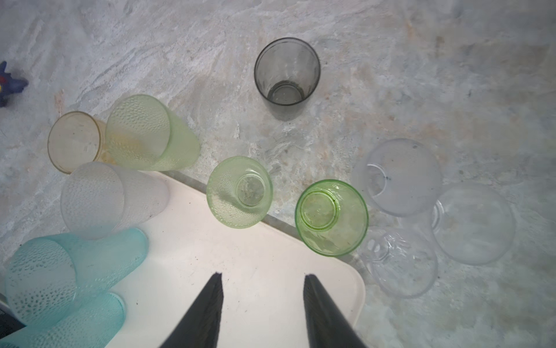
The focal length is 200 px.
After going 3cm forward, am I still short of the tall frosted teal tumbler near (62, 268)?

yes

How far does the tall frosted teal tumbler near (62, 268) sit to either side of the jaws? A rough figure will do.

left: 18cm

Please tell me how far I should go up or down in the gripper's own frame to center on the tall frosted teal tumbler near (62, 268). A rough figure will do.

down: 7cm

